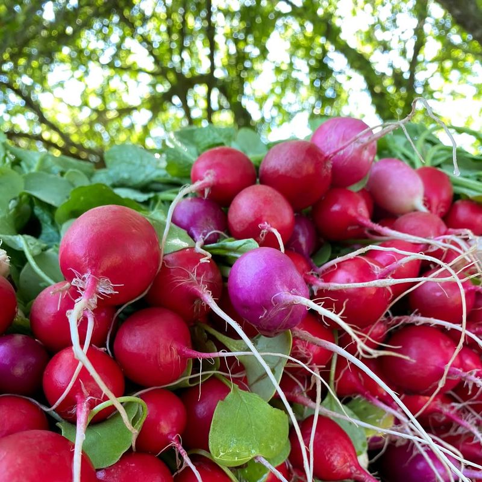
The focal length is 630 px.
The z-distance from the camera to the green leaf seen at (254, 365) is 28.0 centimetres.
The Euclidean distance from the light green leaf seen at (246, 429) to the red radish seen at (111, 256) measures 8.9 centimetres.
As the crow flies, the radish seen at (58, 322) to the green leaf seen at (254, 365) is 8.6 centimetres.
Between the point at (353, 224) and the red radish seen at (111, 256), the one more in the foreground is the red radish seen at (111, 256).
The estimated depth of the point at (406, 189) from the camera is 36.3 centimetres.
